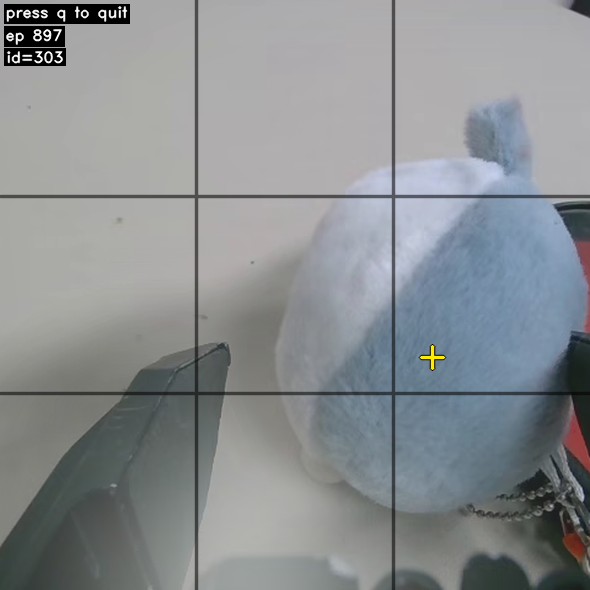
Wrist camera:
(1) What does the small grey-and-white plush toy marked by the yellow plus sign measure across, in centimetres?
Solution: Roughly 6.7cm.
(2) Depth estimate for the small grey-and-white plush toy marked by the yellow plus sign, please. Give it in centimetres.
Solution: Approximately 8.1cm.
